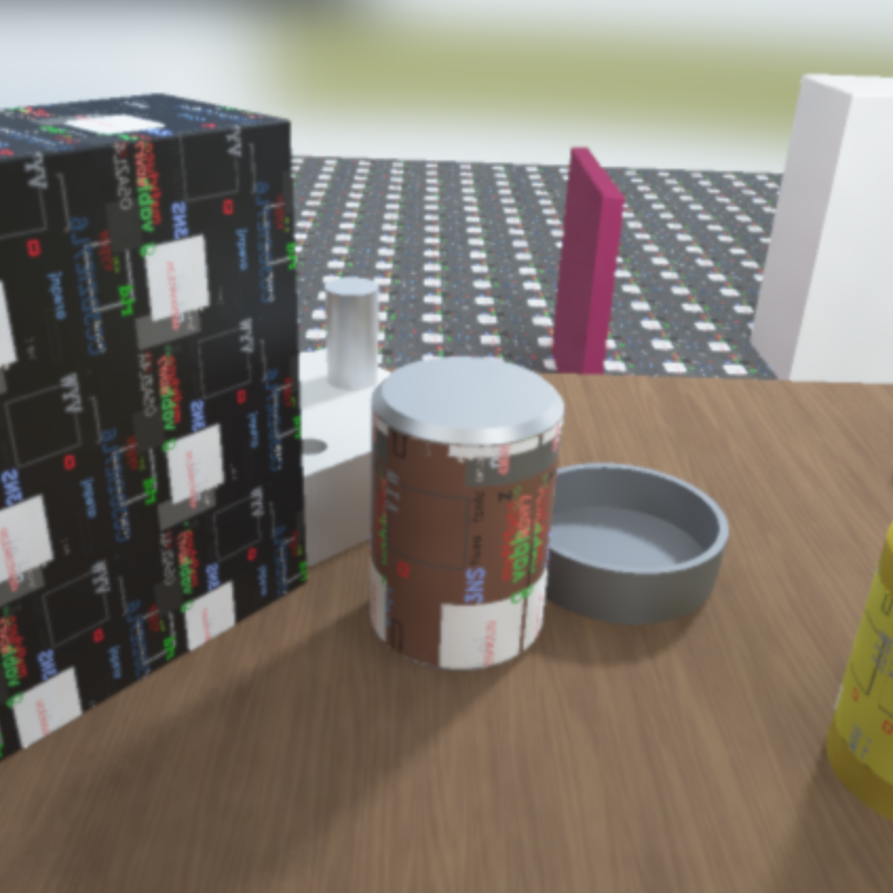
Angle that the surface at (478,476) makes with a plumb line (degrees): 0°
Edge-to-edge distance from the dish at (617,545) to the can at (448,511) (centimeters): 0.5 cm
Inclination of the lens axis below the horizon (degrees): 28°
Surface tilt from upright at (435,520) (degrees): 0°
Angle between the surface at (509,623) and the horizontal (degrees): 90°
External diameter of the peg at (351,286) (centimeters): 2.7 cm
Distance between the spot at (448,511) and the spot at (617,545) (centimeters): 14.4 cm
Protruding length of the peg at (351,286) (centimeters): 5.3 cm
